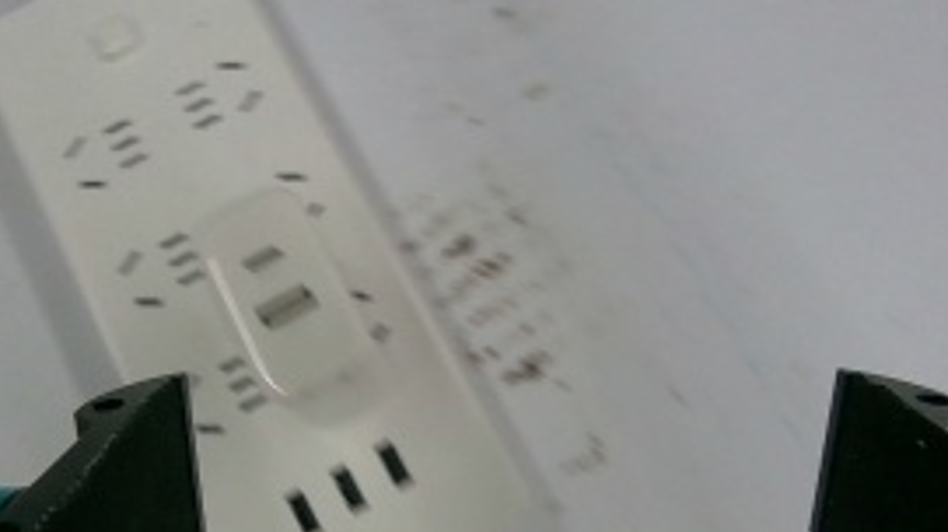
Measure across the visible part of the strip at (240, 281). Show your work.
True size ≈ 8.5 cm
Opposite edges: (112, 354), (368, 210)
Size in the image = √((368 - 112)² + (354 - 210)²) = 294 px
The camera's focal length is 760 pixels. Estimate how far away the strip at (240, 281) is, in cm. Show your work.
Distance from the camera = focal length · true size / size in the image = 760 · 8.5 / 294 = 22.0 cm
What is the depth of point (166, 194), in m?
0.226
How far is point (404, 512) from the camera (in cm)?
20.6
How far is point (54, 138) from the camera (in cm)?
23.1
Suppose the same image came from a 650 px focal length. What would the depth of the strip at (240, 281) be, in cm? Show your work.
Distance from the camera = focal length · true size / size in the image = 650 · 8.5 / 294 = 18.8 cm
